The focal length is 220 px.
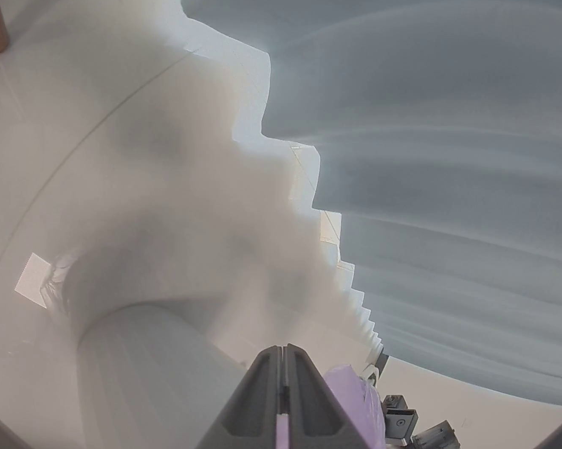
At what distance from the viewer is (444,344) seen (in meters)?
0.776

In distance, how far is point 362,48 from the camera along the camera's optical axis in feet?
0.741

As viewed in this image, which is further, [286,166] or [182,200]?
[286,166]

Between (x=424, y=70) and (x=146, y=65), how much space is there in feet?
1.103

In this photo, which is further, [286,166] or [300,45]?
[286,166]

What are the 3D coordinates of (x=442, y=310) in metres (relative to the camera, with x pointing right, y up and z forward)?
(0.534, -0.278, 0.593)

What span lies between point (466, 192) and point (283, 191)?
1.108 feet

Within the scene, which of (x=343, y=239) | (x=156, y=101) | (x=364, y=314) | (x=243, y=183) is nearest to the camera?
(x=156, y=101)

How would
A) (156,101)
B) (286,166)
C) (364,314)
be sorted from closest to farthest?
(156,101)
(286,166)
(364,314)

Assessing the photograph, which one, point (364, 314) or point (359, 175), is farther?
point (364, 314)

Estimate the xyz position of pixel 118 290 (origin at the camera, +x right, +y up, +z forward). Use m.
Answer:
(-0.209, -0.082, 0.234)

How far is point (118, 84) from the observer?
0.200 m

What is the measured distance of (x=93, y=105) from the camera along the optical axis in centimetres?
18.6

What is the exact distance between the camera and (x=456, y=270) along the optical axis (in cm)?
42.3

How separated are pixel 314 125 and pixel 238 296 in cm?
31.8

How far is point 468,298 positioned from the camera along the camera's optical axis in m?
0.496

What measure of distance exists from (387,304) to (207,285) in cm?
74.0

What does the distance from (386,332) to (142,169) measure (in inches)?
52.07

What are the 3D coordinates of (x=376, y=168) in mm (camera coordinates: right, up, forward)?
(181, 108, 396)

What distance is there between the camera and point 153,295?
0.270m

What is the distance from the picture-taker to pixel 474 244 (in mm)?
380

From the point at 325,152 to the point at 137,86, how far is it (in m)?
0.349

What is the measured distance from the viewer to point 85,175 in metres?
0.194
